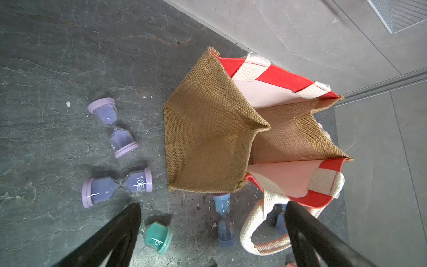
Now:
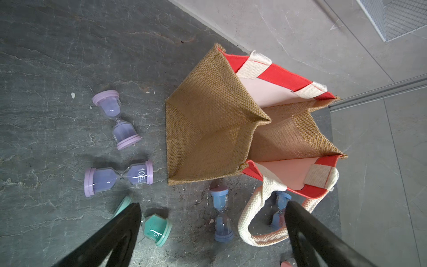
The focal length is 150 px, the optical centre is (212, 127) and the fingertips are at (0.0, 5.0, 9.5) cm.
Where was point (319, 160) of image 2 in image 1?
[323, 164]
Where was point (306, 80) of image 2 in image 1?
[308, 80]
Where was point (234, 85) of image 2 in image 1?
[230, 91]
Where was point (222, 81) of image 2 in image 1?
[218, 85]
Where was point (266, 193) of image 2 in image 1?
[268, 208]
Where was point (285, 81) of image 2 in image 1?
[285, 82]
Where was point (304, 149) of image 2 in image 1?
[307, 151]
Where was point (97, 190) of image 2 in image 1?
[96, 200]
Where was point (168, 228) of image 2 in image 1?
[169, 235]
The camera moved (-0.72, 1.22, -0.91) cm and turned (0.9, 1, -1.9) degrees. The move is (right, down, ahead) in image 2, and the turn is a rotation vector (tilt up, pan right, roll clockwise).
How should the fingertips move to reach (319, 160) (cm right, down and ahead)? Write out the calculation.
Same point in image 1: (323, 164)
Lens distortion: small, but non-square pixels can throw off triangulation
Estimated depth ~ 24.6 cm
Right of the camera ~ 17.6 cm
Down from the camera ~ 5.1 cm
From the fingertips = (right, down, depth) - fingertips = (17.6, 5.1, 24.6) - (0.0, 5.0, 9.5) = (17.6, 0.1, 15.1) cm
Is that point where the fingertips would close? no
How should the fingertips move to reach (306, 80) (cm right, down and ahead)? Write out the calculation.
Same point in image 1: (308, 80)
Lens distortion: small
Without the rotation = (308, 80) rotated by (-0.9, -1, 1.9) degrees = (305, 86)
Shift in y = 86 - 80 = 6 px, too small to triangulate
Estimated depth ~ 21.9 cm
Right of the camera ~ 13.7 cm
Down from the camera ~ -6.5 cm
From the fingertips = (right, down, depth) - fingertips = (13.7, -6.5, 21.9) - (0.0, 5.0, 9.5) = (13.7, -11.5, 12.4) cm
Is that point where the fingertips would close? no
